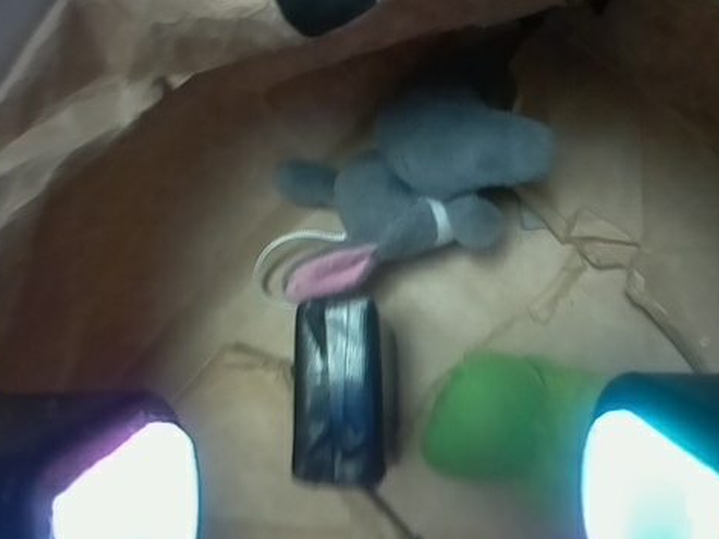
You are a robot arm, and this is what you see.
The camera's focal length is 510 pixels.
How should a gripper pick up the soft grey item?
Close gently around its body, since it is soft and will squash, and avoid pulling on its thin cord.

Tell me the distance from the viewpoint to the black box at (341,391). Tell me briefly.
Roughly 12.9 centimetres from the viewpoint.

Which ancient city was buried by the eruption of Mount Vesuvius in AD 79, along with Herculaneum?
Pompeii

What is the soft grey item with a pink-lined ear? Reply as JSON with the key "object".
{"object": "plush toy"}

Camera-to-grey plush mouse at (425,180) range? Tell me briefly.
13.6 centimetres.

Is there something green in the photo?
Yes, there is a bright green object near the bottom right.

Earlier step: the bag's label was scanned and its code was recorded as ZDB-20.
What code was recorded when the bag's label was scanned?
The recorded code was ZDB-20.

